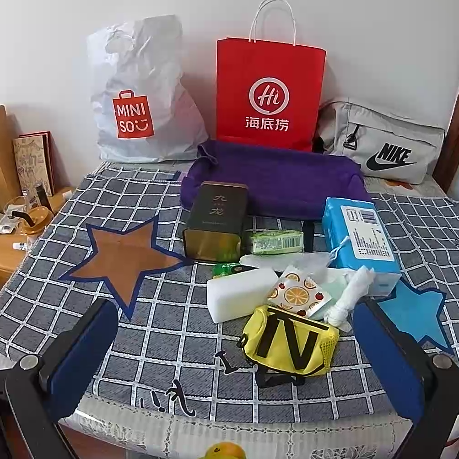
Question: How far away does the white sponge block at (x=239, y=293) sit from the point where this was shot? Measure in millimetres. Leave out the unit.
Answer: 302

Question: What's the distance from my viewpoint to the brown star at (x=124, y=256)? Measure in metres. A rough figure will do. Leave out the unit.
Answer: 0.39

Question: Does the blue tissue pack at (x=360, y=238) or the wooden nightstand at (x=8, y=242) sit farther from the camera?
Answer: wooden nightstand

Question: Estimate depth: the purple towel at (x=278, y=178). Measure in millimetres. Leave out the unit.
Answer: 581

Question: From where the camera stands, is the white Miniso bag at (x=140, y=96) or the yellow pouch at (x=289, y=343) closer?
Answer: yellow pouch

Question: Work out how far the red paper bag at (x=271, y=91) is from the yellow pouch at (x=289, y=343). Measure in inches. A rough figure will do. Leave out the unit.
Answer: 19

